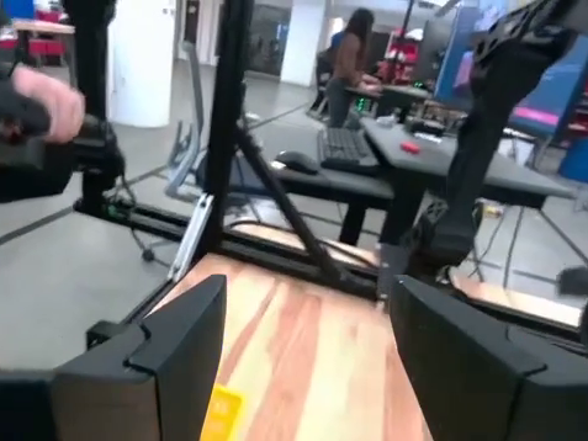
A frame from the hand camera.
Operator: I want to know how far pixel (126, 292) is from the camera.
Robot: about 72.6 inches
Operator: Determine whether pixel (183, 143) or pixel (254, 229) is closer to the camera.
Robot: pixel (254, 229)
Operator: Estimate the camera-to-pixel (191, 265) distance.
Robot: about 25.7 inches
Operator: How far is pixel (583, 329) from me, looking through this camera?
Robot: about 20.5 inches
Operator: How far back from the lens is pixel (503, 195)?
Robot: about 39.9 inches
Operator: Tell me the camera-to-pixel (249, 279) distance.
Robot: about 25.8 inches
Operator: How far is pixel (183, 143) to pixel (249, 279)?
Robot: about 58.2 inches
